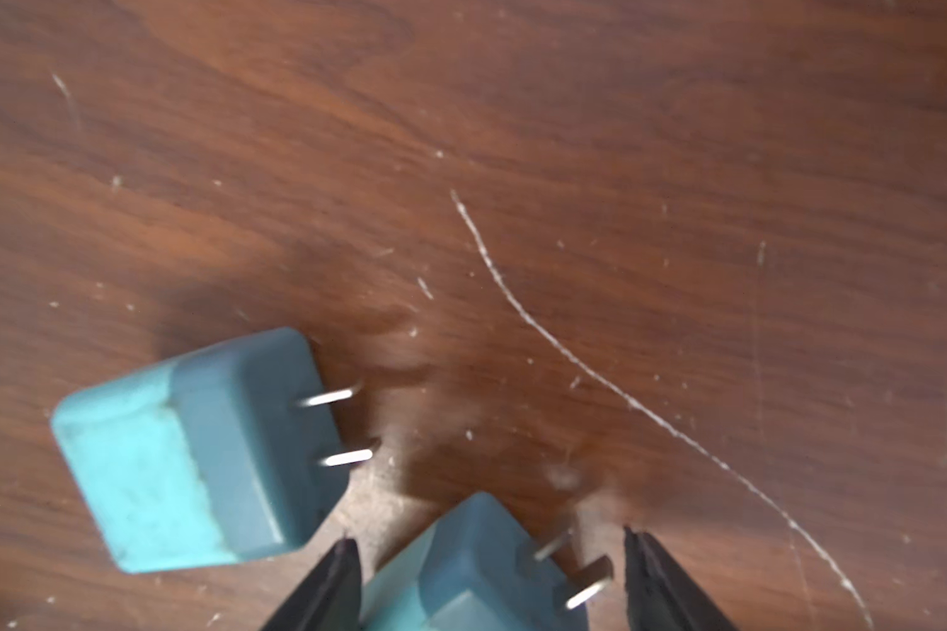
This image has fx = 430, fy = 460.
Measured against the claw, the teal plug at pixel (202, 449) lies left.
